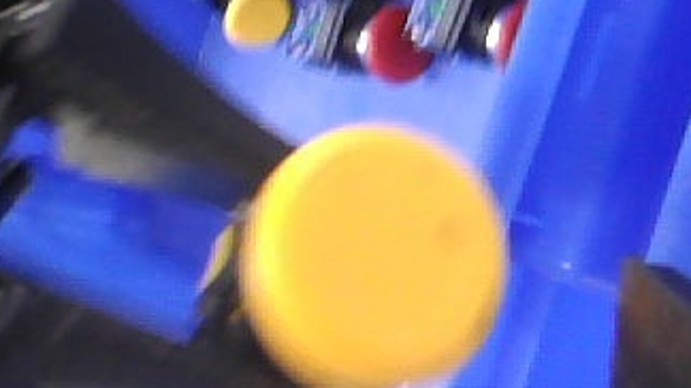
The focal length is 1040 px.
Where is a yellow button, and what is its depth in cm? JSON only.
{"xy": [374, 263], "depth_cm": 13.3}
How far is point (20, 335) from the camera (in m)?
0.110
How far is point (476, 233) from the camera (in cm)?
13.6
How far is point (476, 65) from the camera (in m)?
0.436
